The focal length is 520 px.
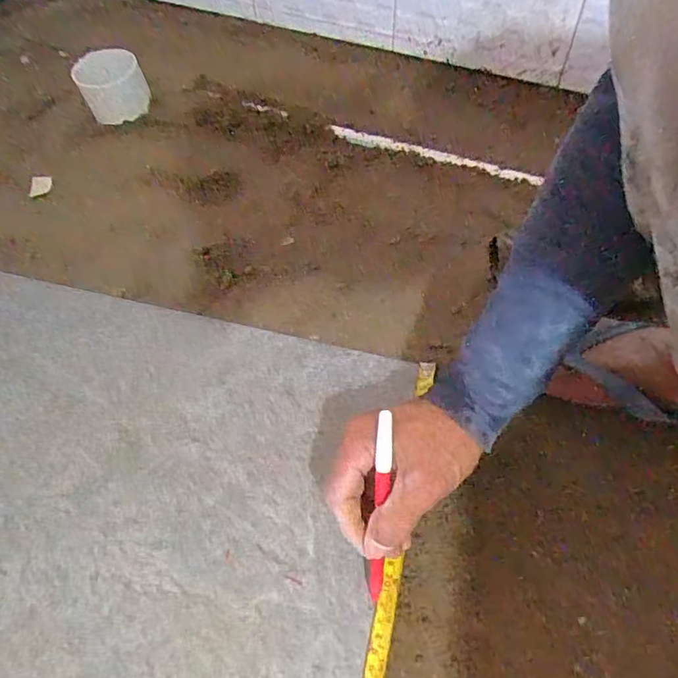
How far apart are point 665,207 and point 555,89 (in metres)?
0.612

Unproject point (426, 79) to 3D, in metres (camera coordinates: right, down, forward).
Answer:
(0.134, -0.395, 0.798)

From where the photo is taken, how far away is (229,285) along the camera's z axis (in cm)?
60.0

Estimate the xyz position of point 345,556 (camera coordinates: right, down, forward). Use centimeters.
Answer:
(0.5, 16.5, 39.8)

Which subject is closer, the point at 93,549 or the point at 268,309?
the point at 93,549

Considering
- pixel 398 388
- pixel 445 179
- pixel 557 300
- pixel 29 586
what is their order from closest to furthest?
pixel 557 300
pixel 29 586
pixel 398 388
pixel 445 179

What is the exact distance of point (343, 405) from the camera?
484 mm

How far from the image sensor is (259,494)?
1.418ft

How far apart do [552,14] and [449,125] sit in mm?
184

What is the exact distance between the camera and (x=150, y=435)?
1.543 feet

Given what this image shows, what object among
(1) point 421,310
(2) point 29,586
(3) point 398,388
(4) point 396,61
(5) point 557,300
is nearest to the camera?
(5) point 557,300

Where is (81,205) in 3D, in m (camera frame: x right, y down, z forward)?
(-0.362, -0.189, 0.738)

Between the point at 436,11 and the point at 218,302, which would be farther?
the point at 436,11

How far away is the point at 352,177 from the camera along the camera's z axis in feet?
2.288

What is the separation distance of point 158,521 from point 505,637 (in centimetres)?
27.8

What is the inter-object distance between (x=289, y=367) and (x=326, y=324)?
0.236 ft

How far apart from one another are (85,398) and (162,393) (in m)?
0.073

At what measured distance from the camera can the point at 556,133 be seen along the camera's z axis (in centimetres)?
71.5

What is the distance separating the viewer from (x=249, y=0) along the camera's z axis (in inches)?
35.89

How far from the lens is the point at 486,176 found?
657 mm

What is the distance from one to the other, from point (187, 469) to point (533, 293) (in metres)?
0.311

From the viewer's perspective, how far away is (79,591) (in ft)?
1.282

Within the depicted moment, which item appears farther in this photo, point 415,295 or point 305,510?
point 415,295
